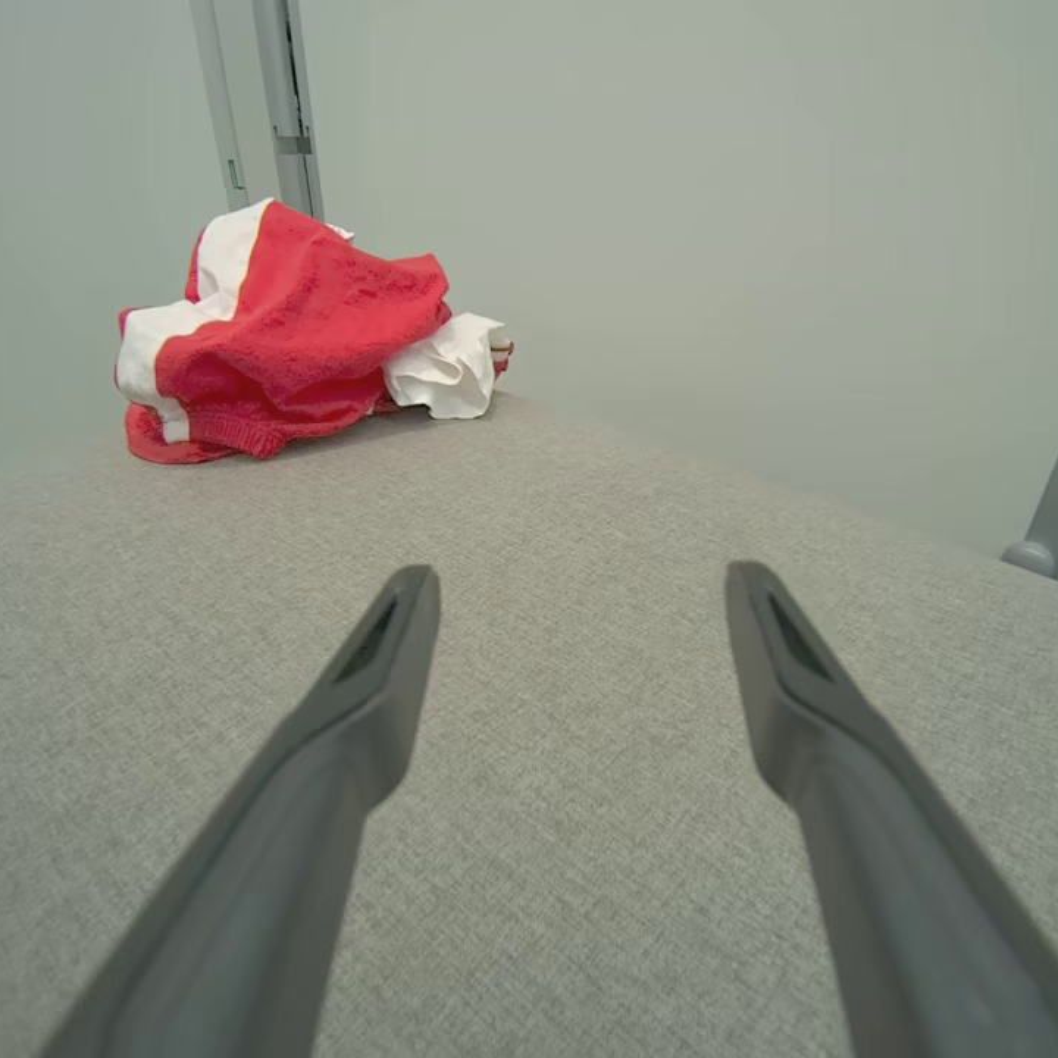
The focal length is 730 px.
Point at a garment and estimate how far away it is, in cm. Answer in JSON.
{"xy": [282, 338], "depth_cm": 39.2}
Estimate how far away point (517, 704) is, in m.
0.244
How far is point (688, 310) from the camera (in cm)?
73.5
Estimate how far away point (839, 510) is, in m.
0.382
